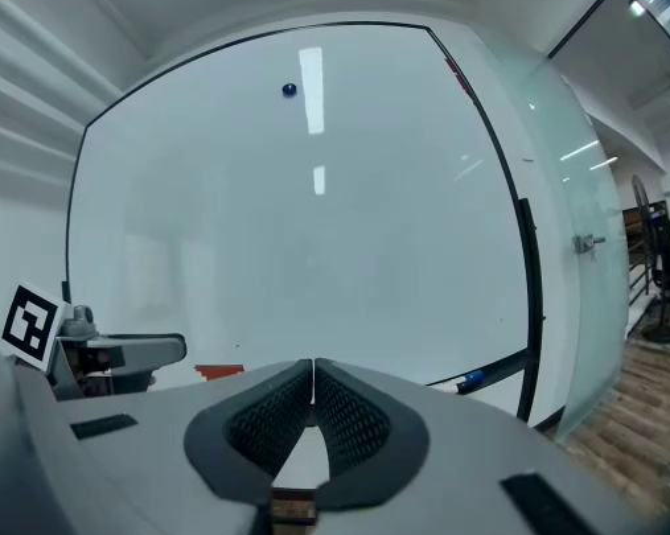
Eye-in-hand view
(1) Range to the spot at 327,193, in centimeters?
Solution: The depth is 32.2 centimeters.
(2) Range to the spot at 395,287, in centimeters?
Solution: The depth is 32.2 centimeters.
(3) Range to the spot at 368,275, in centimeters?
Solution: The depth is 32.1 centimeters.
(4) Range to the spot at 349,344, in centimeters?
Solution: The depth is 31.8 centimeters.
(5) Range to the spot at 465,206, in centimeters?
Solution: The depth is 33.0 centimeters.
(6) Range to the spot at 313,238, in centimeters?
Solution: The depth is 32.0 centimeters.
